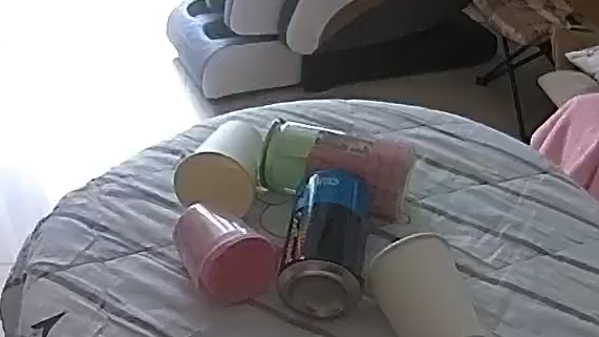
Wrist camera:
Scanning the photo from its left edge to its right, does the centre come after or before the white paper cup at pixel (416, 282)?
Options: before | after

before

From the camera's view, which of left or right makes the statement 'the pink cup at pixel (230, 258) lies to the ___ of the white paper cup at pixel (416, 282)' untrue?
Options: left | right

right

